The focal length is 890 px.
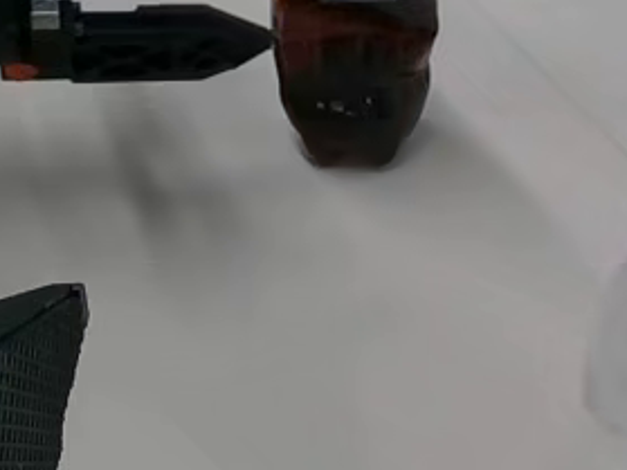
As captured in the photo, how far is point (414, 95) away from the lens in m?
0.39

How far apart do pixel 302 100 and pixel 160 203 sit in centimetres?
7.9

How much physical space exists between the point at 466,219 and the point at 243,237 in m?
0.10

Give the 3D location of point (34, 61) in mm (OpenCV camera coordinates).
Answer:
(-103, -64, 324)

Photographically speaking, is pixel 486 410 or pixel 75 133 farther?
pixel 75 133

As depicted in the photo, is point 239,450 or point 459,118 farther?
point 459,118

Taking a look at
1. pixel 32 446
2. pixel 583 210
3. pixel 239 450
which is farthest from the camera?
pixel 583 210

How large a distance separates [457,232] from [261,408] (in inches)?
4.86

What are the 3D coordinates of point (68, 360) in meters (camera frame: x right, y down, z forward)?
(-0.028, 0.014, 0.100)

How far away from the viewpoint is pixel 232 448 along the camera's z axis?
0.30m

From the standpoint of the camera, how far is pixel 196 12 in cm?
33.5

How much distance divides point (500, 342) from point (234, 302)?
0.343ft

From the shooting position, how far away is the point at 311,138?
1.301 feet

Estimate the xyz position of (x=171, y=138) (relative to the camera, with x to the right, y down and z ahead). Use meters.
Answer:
(-0.069, -0.047, 0.431)

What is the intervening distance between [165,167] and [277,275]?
3.47 inches

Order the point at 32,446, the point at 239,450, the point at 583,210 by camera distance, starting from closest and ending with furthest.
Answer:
the point at 32,446 → the point at 239,450 → the point at 583,210

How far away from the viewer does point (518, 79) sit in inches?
18.62

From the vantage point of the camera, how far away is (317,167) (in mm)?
416

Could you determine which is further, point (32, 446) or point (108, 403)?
point (108, 403)

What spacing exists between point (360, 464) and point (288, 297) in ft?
0.26

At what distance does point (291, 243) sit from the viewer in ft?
1.24

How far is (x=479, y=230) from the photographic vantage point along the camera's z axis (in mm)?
388

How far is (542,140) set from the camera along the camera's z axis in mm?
435
